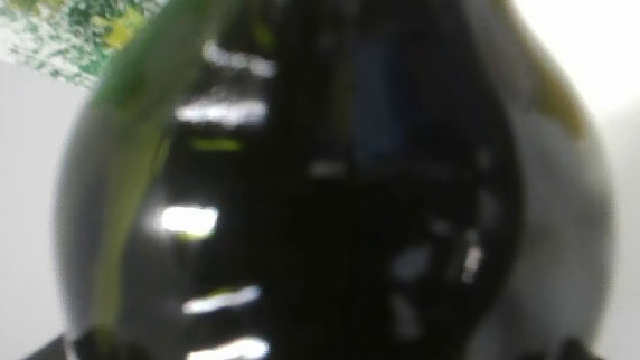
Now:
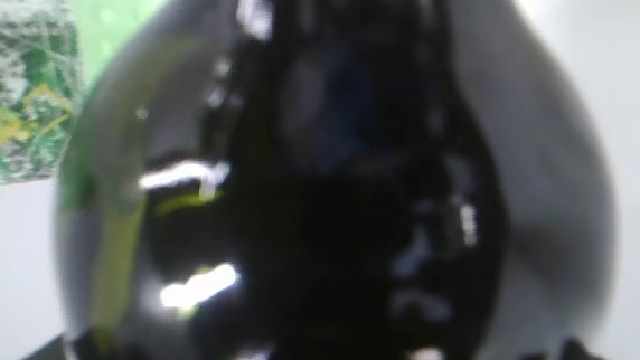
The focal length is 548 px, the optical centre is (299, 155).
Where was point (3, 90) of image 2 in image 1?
[151, 0]
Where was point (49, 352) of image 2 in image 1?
on the gripper
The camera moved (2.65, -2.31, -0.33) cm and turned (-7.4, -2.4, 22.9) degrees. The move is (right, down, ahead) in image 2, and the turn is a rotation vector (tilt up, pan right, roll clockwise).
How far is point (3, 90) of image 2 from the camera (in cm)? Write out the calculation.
Same point in image 1: (151, 0)
Lens distortion: small
With the camera's turn undone = (151, 0) rotated by (7.4, 2.4, -22.9) degrees = (106, -7)
Shift in x = 106 - 3 = 103 px
Pixels from centre = 106 - 299 = -193 px
Depth = (focal length * move right - pixels from centre * move ahead) / shift = (548 * 2.65 - (-193) * (-0.33)) / 103 = (1452.2 - 63.69) / 103 = 1388.51 / 103 = 13.5 cm
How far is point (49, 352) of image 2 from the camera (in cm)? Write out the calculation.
Same point in image 1: it moves with the camera, so can't triangulate
Depth by eye ~ 8.1 cm
